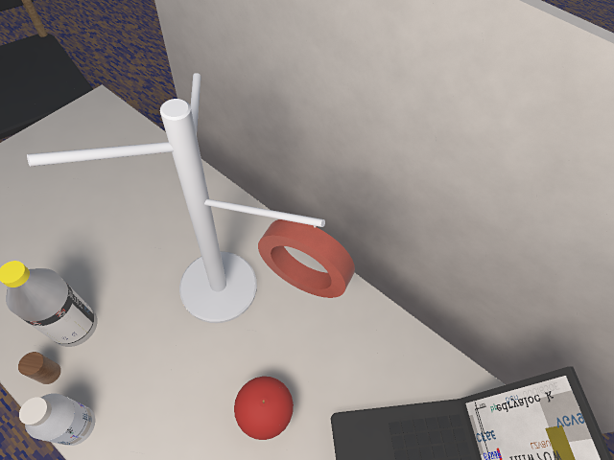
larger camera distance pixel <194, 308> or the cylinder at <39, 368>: pixel <194, 308>
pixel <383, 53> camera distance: 66.2 centimetres
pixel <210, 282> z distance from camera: 69.2 centimetres
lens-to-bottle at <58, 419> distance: 52.2 centimetres
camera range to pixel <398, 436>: 62.4 centimetres
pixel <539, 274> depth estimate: 75.3 centimetres
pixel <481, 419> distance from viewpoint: 62.0 centimetres
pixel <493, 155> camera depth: 65.4 centimetres
